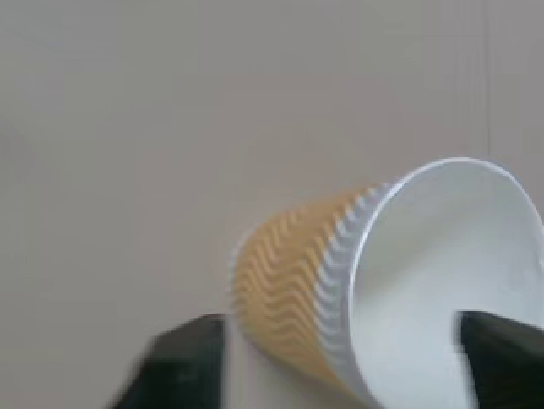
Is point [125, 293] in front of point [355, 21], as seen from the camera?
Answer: yes
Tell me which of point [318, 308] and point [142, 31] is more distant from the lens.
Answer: point [142, 31]
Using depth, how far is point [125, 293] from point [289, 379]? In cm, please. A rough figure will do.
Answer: 7
